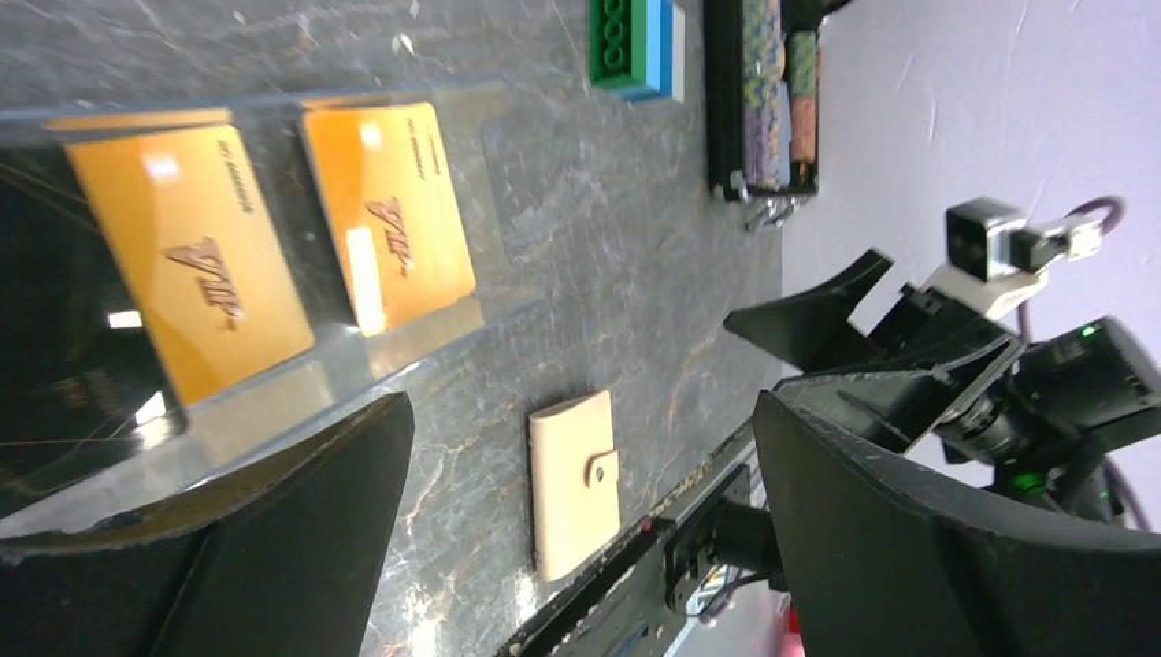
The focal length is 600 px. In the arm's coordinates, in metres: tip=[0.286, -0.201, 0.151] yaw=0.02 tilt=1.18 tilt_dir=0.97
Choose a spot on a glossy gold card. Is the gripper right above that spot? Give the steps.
Glossy gold card: at (167, 181)
Where the gripper would land: (286, 372)
Offset right in the picture ≈ -0.043 m
Offset up in the picture ≈ 0.066 m
Picture right, in the arm's axes = (cos(yaw), sin(yaw)) = (cos(0.02), sin(0.02)) = (1.000, 0.020)
Picture up, in the arm's axes = (-sin(yaw), cos(yaw)) = (-0.020, 1.000)
Move = offset right · picture right + offset up · picture up = -0.043 · (1.000, 0.020) + 0.066 · (-0.020, 1.000) = (-0.044, 0.065) m
Target = tip + move = (0.286, -0.201) + (-0.044, 0.065) = (0.242, -0.136) m
Length of the move = √((-0.044)² + 0.065²) = 0.078 m
Lined up (within 0.02 m)? 0.078 ≥ 0.02, so no
